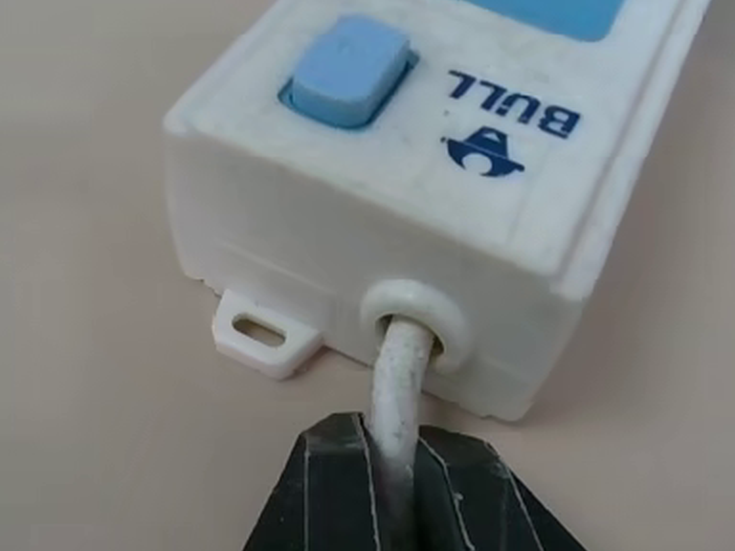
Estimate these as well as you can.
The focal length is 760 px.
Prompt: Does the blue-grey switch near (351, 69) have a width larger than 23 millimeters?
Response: no

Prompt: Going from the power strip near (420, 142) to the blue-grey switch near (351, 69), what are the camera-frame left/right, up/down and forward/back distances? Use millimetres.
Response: left by 9 millimeters; up by 10 millimeters; forward by 1 millimeter

